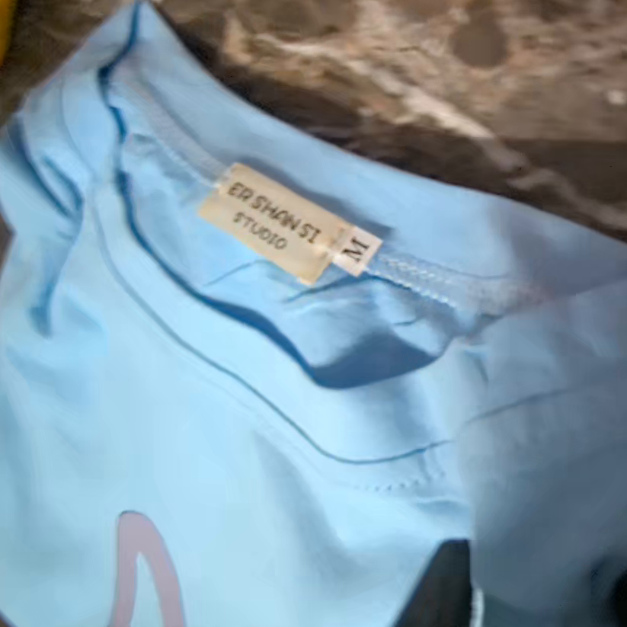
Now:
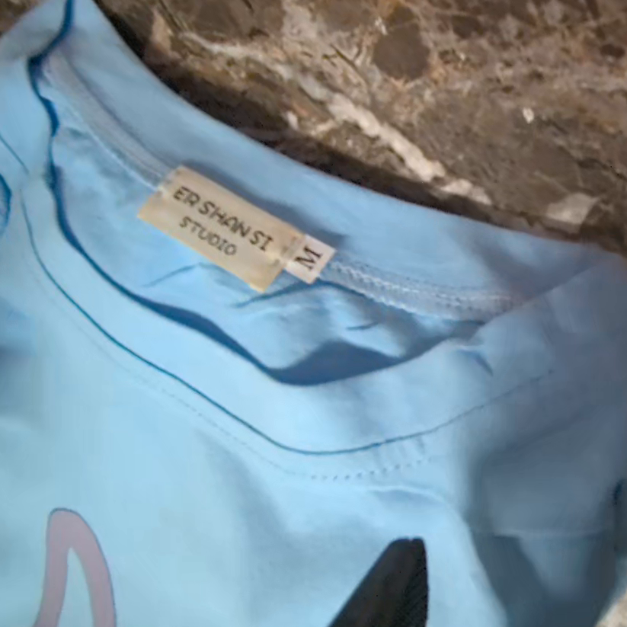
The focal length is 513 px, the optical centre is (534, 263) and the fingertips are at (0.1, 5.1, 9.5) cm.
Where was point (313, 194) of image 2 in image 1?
[362, 184]
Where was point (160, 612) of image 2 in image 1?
[223, 618]
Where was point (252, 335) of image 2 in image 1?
[300, 331]
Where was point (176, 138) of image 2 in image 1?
[233, 136]
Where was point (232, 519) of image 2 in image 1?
[286, 525]
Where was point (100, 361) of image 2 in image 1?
[167, 361]
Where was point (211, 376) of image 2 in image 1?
[266, 376]
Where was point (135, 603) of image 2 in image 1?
[201, 607]
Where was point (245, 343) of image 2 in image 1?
[295, 340]
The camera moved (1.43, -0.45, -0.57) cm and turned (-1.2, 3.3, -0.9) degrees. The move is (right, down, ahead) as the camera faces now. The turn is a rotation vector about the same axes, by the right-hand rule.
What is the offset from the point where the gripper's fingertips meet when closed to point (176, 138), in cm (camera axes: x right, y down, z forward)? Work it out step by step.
Same point in image 1: (233, 136)
Lens distortion: small
With the camera's turn undone = (233, 136) rotated by (1.2, -3.3, 0.9) degrees = (192, 114)
Disparity in y = 114 - 138 = -24 px
Pixels from centre = 114 - 263 = -149 px
Depth = (focal length · move down - pixels from centre · move ahead) / disparity = (513 · (-0.45) - (-149) · (-0.57)) / (-24) = (-230.85 - 84.93) / (-24) = -315.78 / (-24) = 13.2 cm
Right of the camera ≈ -9.2 cm
Down from the camera ≈ -3.0 cm
Offset = (right, down, depth) - fingertips = (-9.2, -3.0, 13.2) - (0.1, 5.1, 9.5) = (-9.3, -8.1, 3.7) cm
Would the fingertips close on that exact spot? no
